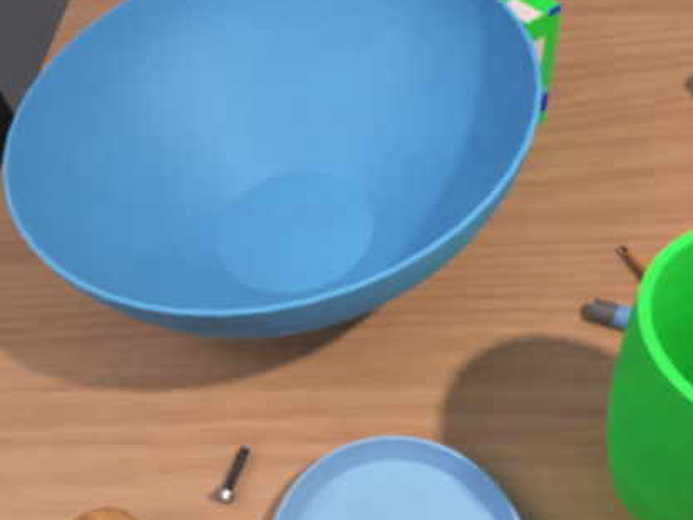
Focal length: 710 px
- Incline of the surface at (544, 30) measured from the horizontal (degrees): 90°
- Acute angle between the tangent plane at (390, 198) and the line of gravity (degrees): 53°
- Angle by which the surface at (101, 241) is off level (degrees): 51°
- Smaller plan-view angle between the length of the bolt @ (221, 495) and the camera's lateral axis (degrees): 71°
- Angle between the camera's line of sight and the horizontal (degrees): 52°
